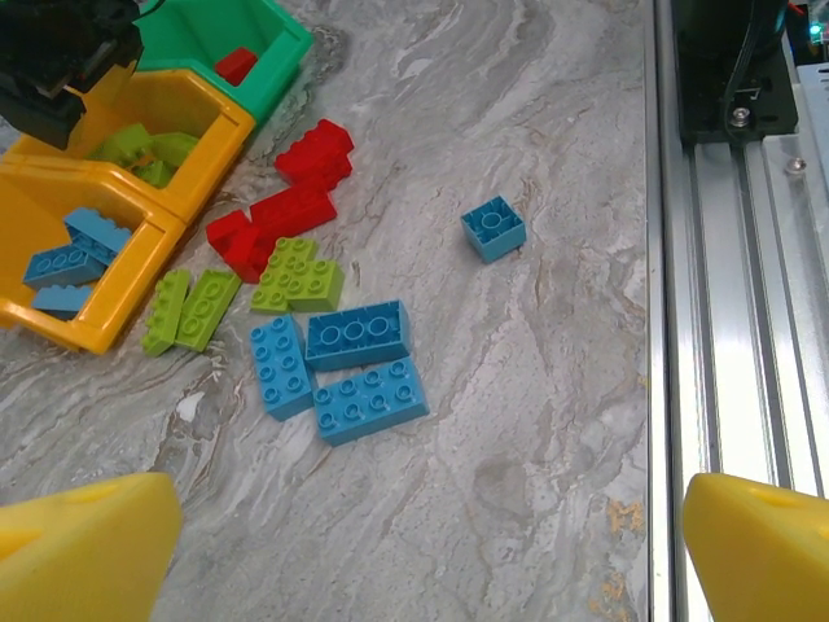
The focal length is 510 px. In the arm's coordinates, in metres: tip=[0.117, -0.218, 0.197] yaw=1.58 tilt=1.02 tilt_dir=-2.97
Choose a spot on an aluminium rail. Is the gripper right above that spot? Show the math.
Aluminium rail: at (738, 325)
Spot straight below the gripper: (529, 580)
Gap right in the image ≈ 0.131 m
Gap up in the image ≈ 0.126 m
Image right, in the arm's axes = (cos(yaw), sin(yaw)) = (cos(1.58), sin(1.58)) = (-0.009, 1.000)
Image up, in the arm's axes = (-sin(yaw), cos(yaw)) = (-1.000, -0.009)
Move = gap right × image right + gap up × image up = 0.131 × (-0.009, 1.000) + 0.126 × (-1.000, -0.009) = (-0.127, 0.130) m
Goal = tip + move = (0.117, -0.218) + (-0.127, 0.130) = (-0.010, -0.088) m
Distance to move = √((-0.127)² + 0.130²) = 0.182 m
Lined up (within 0.02 m)? 0.182 ≥ 0.02, so no
